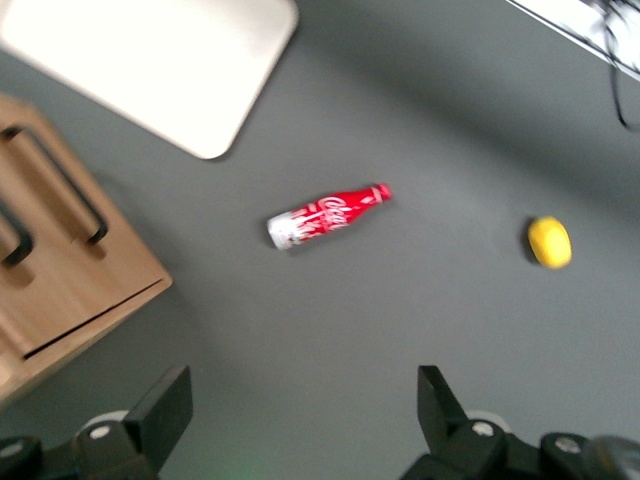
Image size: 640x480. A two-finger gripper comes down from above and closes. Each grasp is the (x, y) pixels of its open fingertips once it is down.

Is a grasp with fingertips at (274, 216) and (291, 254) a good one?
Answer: No

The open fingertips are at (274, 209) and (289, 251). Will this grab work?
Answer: No

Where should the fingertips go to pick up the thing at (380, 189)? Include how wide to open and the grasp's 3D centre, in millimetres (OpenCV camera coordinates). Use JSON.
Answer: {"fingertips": [[322, 191], [338, 233]], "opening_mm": 71, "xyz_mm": [9, -45, 613]}

